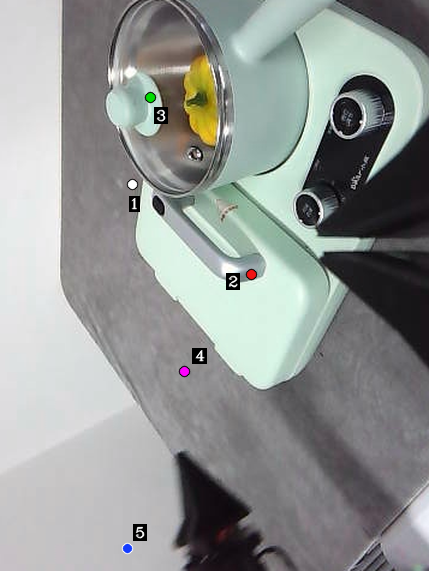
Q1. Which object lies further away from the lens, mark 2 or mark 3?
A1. mark 2

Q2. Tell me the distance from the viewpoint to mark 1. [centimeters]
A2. 80.4

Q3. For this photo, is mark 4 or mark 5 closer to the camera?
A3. mark 4

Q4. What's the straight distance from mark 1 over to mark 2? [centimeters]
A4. 38.8

